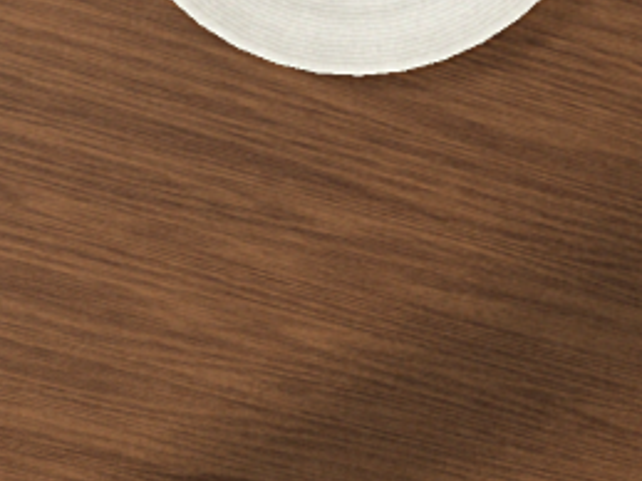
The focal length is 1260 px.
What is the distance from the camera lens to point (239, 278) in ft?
1.566

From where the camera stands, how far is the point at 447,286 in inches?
18.93

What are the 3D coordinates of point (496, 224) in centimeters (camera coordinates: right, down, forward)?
(6.5, -0.6, 46.7)

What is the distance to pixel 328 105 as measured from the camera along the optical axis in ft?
1.450

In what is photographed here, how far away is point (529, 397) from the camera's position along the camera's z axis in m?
0.509

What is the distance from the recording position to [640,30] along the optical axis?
1.412 feet

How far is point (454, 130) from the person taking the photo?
44.8cm

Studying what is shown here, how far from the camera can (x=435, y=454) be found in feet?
1.715

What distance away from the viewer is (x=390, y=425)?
20.25 inches

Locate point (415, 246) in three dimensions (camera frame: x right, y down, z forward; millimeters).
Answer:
(35, 2, 472)

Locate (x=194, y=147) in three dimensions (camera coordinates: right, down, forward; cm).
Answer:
(-4.5, -3.3, 44.9)

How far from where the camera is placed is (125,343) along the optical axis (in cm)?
49.1
